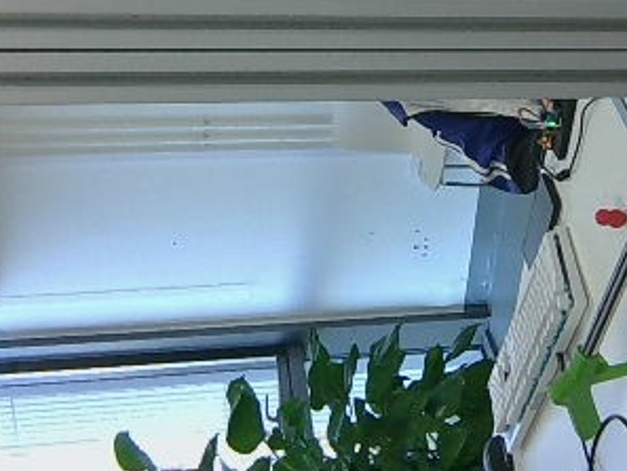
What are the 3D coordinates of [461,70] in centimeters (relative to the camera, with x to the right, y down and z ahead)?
(8.0, -8.9, 52.0)

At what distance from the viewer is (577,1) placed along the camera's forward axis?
0.507 m

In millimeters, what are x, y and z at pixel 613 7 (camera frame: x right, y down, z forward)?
(163, -124, 509)

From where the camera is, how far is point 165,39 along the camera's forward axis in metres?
0.497

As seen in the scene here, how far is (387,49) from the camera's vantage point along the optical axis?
1.672 feet

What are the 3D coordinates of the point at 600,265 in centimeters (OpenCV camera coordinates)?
(35.1, 3.8, 117.8)

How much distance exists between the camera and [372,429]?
3.079 meters

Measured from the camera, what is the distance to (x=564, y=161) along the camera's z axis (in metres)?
1.293

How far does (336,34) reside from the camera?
0.504 meters

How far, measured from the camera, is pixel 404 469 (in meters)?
3.018

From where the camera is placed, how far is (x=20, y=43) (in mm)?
494

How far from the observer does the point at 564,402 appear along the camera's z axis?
107.1 centimetres

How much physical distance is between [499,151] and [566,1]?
1249mm
